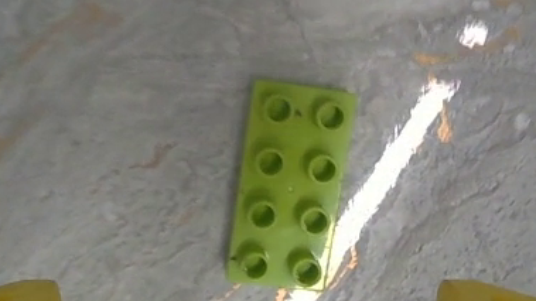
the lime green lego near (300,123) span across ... 3.0 cm
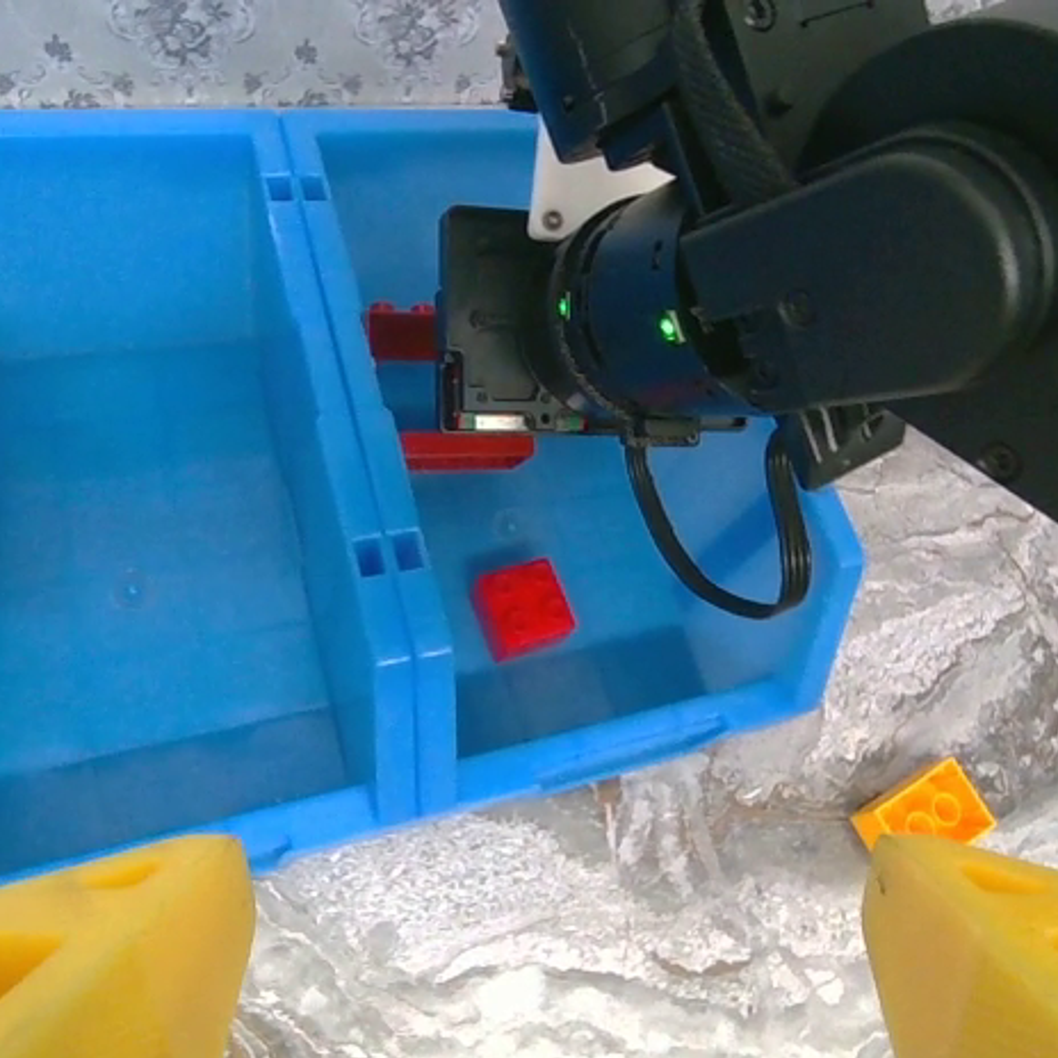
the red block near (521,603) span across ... 3.4 cm
